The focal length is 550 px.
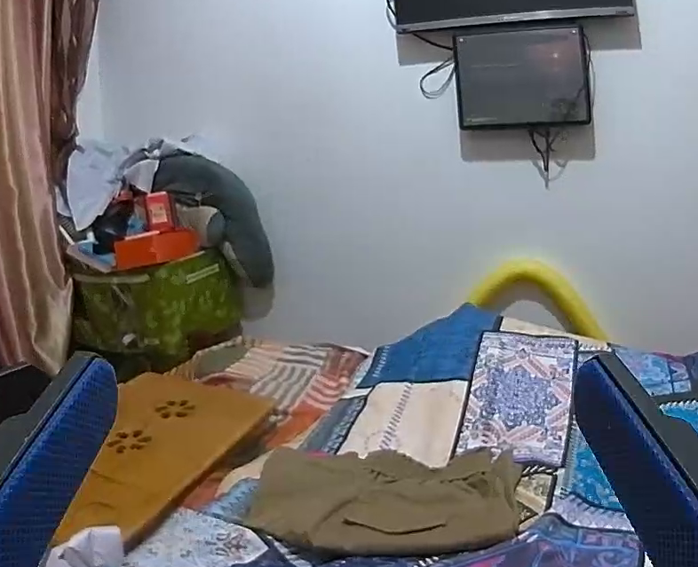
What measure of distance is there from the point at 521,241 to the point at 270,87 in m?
0.995

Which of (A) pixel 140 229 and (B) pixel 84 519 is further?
(A) pixel 140 229

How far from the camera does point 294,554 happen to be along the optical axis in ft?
1.886

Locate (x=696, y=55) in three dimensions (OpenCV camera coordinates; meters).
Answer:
(1.030, -0.630, 1.271)

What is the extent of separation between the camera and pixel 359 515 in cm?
58.4

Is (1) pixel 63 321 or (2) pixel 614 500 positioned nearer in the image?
(2) pixel 614 500

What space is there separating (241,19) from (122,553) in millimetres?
1753

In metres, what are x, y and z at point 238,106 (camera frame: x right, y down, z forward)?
(-0.399, -0.628, 1.873)

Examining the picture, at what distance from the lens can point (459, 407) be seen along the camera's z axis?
32.82 inches

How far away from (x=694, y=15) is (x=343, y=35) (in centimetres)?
113.4

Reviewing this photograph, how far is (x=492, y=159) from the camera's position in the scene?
5.253ft

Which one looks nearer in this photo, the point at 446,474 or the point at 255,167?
the point at 446,474

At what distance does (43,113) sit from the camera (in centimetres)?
174.5

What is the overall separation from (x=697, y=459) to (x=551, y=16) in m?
1.573

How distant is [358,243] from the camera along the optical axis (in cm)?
183.7

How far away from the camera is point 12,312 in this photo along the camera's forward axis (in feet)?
5.123

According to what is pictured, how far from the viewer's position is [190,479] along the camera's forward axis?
78.0 cm

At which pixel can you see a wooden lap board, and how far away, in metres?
(154, 445), 0.866 metres
